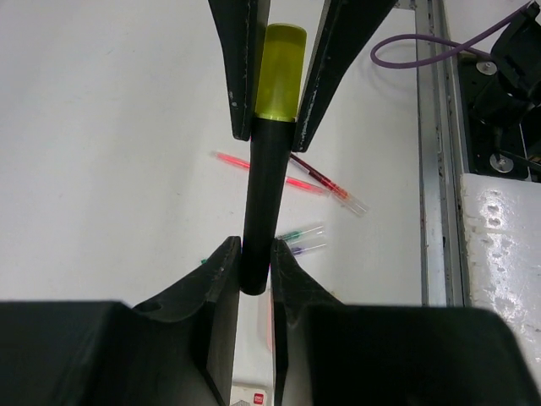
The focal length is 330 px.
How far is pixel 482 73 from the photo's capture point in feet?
1.516

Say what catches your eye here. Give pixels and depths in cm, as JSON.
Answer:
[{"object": "yellow-capped black plastic highlighter", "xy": [263, 187], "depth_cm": 12.6}]

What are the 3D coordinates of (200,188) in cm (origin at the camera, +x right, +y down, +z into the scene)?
(-8.0, -2.4, 39.8)

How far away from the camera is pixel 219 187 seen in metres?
0.399

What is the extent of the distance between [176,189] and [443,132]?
0.354 metres

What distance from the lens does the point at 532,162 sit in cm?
40.9

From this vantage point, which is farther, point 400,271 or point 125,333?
point 400,271

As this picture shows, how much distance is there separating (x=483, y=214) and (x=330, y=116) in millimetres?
223

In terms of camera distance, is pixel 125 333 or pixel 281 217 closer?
pixel 125 333

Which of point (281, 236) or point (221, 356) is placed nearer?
point (221, 356)

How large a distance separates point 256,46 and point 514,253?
40.8cm

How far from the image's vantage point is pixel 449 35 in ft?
1.630

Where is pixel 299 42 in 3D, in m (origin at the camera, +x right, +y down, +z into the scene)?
(0.011, -0.057, 0.112)

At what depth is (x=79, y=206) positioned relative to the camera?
15.18 inches

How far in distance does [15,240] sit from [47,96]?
0.208 meters

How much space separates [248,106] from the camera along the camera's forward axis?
0.362ft

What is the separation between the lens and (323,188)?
1.310ft

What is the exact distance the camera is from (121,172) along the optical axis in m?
0.404
